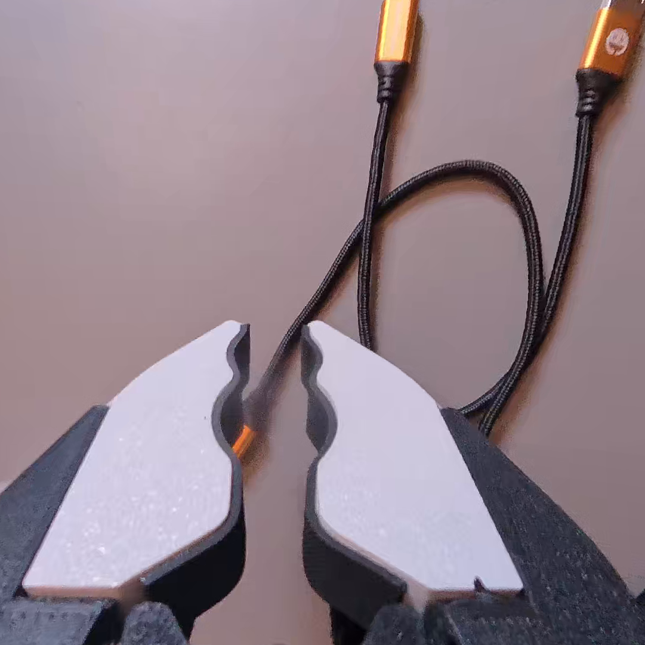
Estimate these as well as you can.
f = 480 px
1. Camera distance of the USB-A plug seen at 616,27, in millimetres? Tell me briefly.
165 millimetres or so.
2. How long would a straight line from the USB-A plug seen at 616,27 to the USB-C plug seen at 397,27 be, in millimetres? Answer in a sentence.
It comes to 66 millimetres.
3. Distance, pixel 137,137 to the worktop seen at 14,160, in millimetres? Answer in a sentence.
The distance is about 52 millimetres.
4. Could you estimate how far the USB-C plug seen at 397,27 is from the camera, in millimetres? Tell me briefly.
Somewhere near 169 millimetres.
